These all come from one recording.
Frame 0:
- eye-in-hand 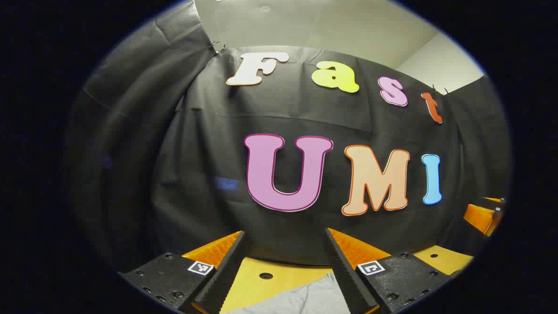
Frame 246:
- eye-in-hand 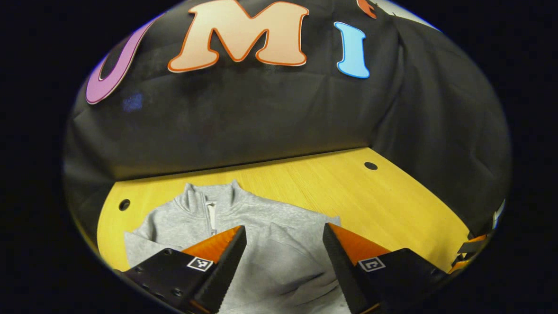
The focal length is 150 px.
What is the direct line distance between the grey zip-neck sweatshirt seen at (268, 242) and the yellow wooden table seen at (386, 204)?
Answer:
around 33 cm
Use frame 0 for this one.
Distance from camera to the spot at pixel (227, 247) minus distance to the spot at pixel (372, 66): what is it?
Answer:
around -52 cm
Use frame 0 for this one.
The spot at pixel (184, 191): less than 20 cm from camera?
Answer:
no
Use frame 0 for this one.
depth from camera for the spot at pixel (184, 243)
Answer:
around 44 cm
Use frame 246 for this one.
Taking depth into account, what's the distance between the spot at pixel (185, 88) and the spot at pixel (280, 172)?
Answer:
around 35 cm
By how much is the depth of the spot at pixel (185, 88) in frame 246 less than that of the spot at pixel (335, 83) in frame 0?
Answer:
34 cm
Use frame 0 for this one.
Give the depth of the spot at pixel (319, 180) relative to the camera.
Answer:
around 50 cm
